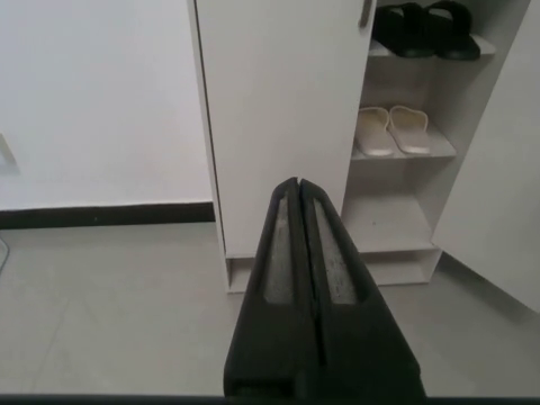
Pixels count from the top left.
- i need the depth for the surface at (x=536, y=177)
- 0.520 m
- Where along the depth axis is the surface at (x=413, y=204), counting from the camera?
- 0.805 m
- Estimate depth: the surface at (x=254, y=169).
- 0.555 m
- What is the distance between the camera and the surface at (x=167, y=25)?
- 0.644 m
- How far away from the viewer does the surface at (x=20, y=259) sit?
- 0.846 m
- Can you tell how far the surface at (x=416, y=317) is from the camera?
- 0.741 m
